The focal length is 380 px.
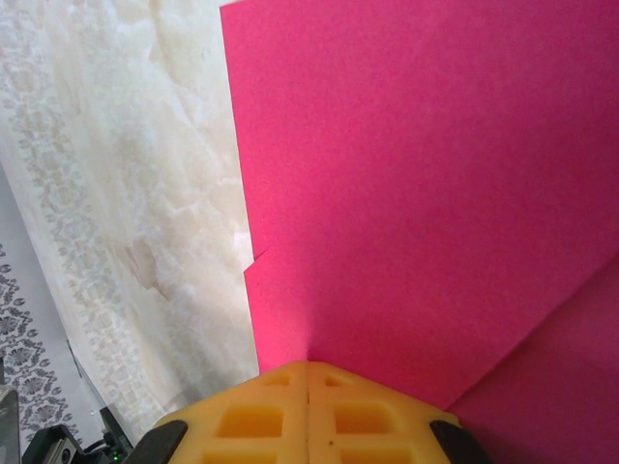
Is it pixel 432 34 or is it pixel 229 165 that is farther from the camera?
pixel 229 165

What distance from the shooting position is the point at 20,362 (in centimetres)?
58.3

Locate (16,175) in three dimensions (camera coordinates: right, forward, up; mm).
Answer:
(-320, 411, 66)

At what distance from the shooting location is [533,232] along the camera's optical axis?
46mm

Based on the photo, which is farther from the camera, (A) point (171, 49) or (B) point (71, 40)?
(B) point (71, 40)

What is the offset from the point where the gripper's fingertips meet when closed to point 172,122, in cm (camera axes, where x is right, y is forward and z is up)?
(-3.9, 1.2, 6.7)

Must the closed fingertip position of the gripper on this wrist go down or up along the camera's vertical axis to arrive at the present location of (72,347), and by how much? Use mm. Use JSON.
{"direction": "down", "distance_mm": 134}

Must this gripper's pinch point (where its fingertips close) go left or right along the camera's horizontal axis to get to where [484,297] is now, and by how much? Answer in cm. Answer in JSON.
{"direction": "right", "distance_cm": 2.4}

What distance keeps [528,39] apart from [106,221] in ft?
0.653

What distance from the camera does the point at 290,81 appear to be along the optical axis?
2.63 inches

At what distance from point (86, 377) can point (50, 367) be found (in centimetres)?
9.5

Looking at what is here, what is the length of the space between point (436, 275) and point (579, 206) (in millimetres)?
22

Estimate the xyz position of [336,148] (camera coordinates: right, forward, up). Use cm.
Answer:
(0.4, 6.4, 1.5)

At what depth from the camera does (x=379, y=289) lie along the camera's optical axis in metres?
0.068

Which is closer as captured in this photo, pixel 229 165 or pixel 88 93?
pixel 229 165

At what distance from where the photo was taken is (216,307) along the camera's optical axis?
0.124m

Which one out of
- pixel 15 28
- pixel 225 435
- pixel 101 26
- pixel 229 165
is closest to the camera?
pixel 225 435

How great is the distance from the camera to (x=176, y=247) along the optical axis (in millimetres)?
133

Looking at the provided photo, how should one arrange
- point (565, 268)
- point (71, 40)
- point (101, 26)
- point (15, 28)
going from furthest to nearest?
point (15, 28)
point (71, 40)
point (101, 26)
point (565, 268)

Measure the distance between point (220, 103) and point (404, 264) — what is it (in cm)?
5.5

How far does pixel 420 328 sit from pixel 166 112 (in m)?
0.088

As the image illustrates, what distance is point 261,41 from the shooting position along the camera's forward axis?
6.9 cm

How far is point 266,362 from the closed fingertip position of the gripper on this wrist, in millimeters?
19

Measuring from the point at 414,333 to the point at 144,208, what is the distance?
0.116 m

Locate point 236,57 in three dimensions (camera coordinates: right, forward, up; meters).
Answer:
(-0.015, 0.076, 0.036)

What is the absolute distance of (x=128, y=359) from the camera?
0.886 feet

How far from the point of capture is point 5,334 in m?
0.575
